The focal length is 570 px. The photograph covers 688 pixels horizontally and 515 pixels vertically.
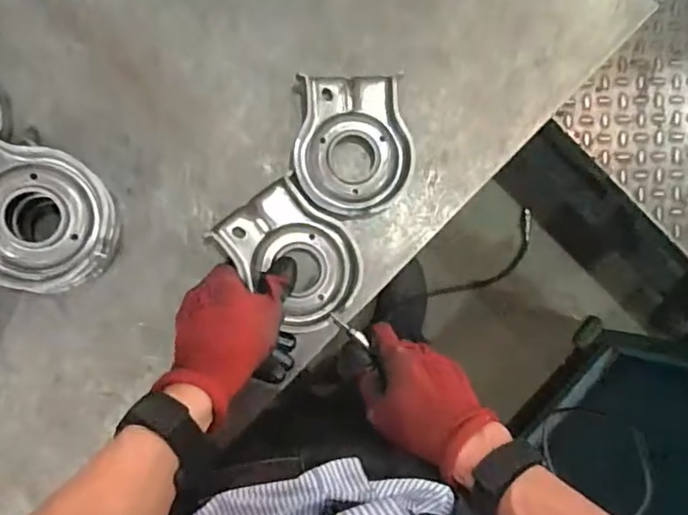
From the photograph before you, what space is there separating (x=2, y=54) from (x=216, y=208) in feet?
0.737

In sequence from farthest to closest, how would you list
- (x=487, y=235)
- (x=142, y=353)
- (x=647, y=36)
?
(x=487, y=235), (x=647, y=36), (x=142, y=353)

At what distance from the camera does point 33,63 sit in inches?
20.22

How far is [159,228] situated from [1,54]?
0.201 m

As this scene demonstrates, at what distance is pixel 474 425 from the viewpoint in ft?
1.410

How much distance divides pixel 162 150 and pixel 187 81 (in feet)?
0.217

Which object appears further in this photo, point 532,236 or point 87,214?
point 532,236

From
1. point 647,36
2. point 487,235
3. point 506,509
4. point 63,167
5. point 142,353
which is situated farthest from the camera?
point 487,235

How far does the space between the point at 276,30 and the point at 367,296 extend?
0.840 feet

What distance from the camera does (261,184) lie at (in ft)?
1.682

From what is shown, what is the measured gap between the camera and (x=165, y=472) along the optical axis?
33.5 centimetres

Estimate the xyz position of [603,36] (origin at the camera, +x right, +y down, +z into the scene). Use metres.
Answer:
(0.247, -0.211, 0.534)

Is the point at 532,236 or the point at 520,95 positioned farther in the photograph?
the point at 532,236

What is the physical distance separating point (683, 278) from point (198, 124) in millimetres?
1178

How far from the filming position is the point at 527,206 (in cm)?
127.0

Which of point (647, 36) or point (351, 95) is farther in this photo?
point (647, 36)

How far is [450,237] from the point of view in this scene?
1228 millimetres

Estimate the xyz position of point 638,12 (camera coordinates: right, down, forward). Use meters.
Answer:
(0.282, -0.234, 0.535)

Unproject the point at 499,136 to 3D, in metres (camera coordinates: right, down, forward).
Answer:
(0.146, -0.114, 0.531)

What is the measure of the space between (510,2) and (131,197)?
0.391 m

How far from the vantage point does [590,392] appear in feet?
3.708

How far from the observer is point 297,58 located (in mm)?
525

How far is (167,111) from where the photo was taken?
20.40 inches
